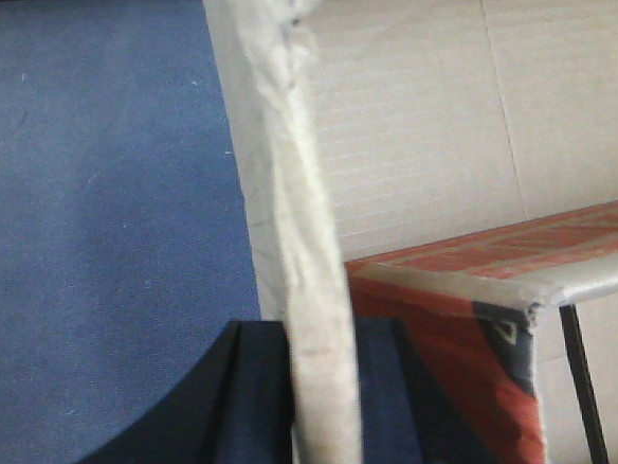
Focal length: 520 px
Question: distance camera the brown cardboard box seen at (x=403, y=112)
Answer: The camera sees the brown cardboard box seen at (x=403, y=112) at a depth of 28 cm.

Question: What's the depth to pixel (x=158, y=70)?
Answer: Seen from the camera, pixel (x=158, y=70) lies at a depth of 60 cm.

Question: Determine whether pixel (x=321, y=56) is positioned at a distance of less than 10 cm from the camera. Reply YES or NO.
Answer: NO.

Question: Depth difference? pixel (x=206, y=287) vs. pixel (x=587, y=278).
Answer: The depth gap between pixel (x=587, y=278) and the farther pixel (x=206, y=287) is 38 cm.

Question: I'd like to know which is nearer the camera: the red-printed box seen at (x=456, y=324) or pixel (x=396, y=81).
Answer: Weighing the red-printed box seen at (x=456, y=324) against pixel (x=396, y=81) for camera distance, the nearer is the red-printed box seen at (x=456, y=324).

